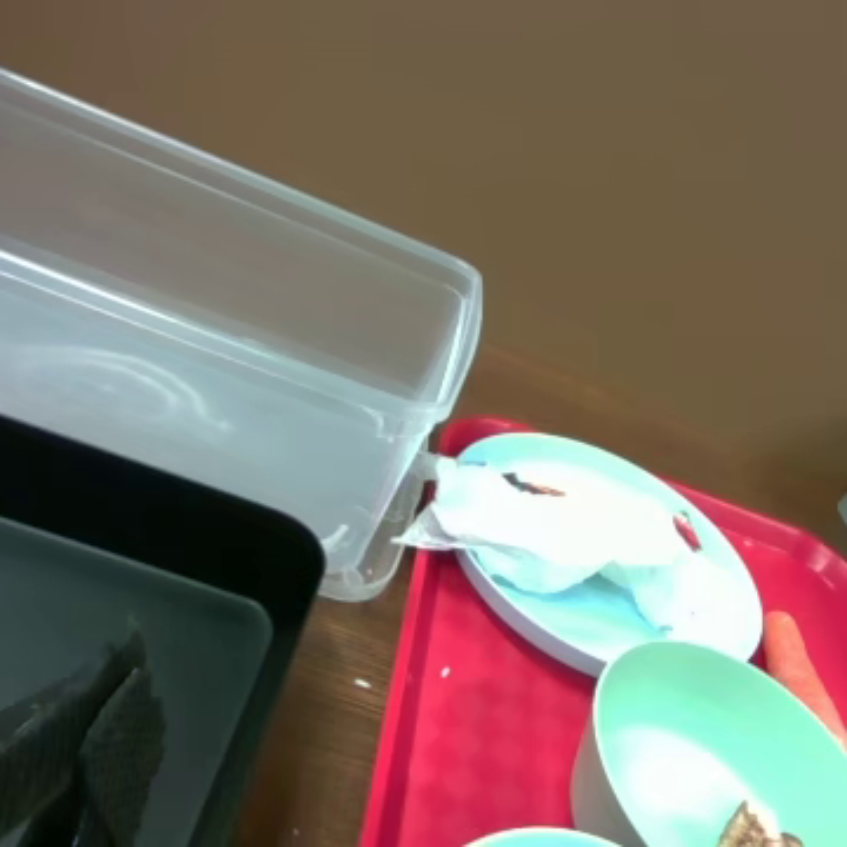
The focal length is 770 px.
So in this frame, is the red tray at pixel (488, 704) off to the left or the right of the gripper?
left
Horizontal position check: is the mint-green bowl at pixel (702, 742) right or left of the red tray at pixel (488, 704) in the image?
right
